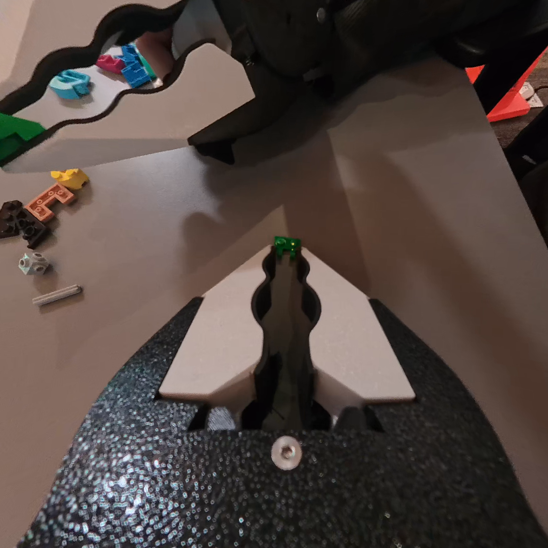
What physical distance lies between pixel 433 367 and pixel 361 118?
0.191 m

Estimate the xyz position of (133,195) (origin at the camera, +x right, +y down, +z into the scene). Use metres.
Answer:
(-0.091, -0.051, 0.172)

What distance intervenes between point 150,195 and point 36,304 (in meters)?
0.088

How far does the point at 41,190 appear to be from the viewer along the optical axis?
17.4cm

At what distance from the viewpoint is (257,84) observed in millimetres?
123

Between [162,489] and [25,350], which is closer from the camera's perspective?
[162,489]

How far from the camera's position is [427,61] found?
0.700 ft

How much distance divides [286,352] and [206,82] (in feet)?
0.432

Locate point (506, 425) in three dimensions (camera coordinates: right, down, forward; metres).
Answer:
(0.117, 0.076, 0.124)

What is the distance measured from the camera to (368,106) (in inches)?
7.73

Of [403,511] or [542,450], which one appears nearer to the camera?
[403,511]

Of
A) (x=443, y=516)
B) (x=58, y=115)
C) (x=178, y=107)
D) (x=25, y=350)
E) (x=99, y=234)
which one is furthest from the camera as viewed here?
(x=58, y=115)

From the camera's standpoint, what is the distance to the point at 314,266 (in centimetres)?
11.3

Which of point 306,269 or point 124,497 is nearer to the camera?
point 124,497

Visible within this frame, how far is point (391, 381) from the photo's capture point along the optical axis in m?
0.066

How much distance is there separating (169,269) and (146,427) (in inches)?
4.30

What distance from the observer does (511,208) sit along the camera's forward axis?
0.539ft

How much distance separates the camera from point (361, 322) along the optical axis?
0.084 meters

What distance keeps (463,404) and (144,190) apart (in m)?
0.194

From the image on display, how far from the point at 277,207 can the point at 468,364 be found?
142mm

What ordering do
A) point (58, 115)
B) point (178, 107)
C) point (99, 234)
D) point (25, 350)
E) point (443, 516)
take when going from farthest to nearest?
1. point (58, 115)
2. point (99, 234)
3. point (25, 350)
4. point (178, 107)
5. point (443, 516)

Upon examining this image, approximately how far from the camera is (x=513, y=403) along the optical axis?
0.126m

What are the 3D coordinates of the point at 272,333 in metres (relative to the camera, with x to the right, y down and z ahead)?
(0.000, 0.033, 0.141)
